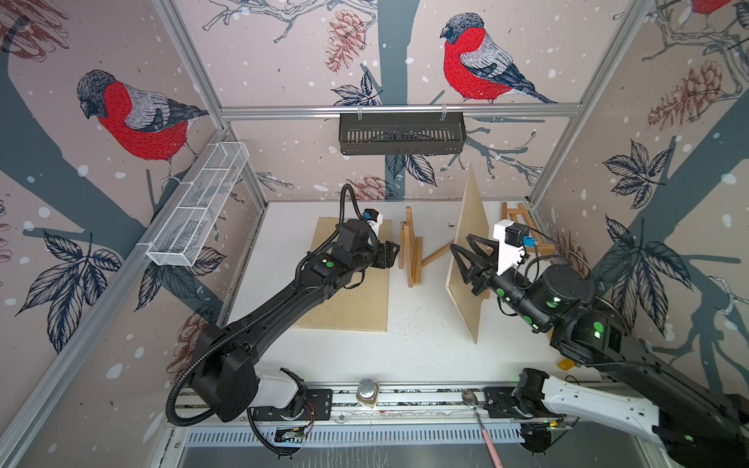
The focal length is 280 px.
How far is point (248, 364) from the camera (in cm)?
40.3
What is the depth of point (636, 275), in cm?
73.6
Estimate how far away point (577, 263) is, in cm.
98.3
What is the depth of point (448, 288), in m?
0.626
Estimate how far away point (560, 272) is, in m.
0.417
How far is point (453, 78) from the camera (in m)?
0.897
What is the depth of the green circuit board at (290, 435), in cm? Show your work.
True span ≈ 8.4 cm
Endpoints: (274, 435), (306, 435)
Span in the image = 306 - 274 = 32 px
Depth = focal length · true span / span in the image = 280 · 8.4 / 32 = 73.5 cm
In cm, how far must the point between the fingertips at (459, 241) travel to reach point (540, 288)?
18.3
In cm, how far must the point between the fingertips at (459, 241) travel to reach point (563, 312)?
21.3
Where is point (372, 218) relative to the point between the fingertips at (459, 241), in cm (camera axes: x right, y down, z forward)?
-18.2, -5.0, 12.6
